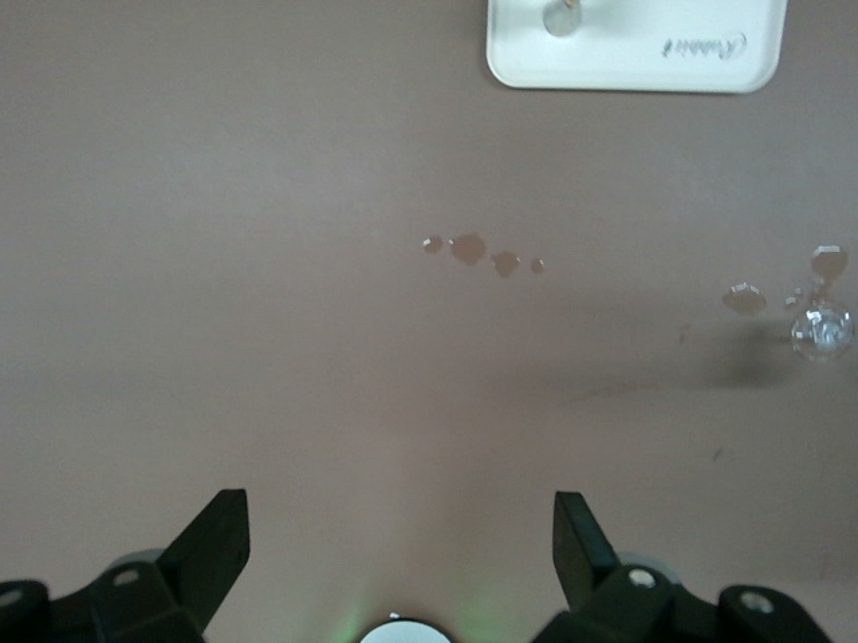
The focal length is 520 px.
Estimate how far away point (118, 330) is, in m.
0.63
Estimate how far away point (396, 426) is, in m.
0.65
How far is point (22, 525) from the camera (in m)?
0.69
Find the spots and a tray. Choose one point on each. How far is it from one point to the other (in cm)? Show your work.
Spots: at (469, 249), depth ~ 60.6 cm
Tray: at (630, 67), depth ~ 56.0 cm
Gap in the image plane ~ 25.8 cm
Depth gap = 60.6 - 56.0 = 4.6 cm
Straight-line distance = sqrt(gap in the image plane**2 + depth gap**2) = sqrt(25.8**2 + 4.6**2) = 26.2 cm
